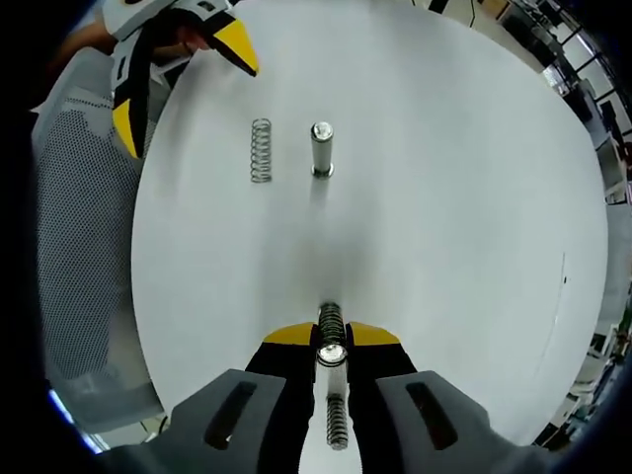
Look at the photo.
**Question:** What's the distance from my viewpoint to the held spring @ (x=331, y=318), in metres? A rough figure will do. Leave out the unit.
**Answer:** 0.13

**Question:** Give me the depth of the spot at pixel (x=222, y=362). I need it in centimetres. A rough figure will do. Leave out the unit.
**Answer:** 14

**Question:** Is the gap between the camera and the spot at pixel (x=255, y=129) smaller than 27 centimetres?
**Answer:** yep

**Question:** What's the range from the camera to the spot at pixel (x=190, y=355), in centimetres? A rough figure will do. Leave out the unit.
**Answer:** 14

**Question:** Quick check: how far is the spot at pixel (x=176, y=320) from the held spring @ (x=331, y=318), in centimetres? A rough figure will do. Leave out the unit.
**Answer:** 14

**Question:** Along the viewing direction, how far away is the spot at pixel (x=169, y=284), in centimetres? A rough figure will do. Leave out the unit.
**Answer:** 14

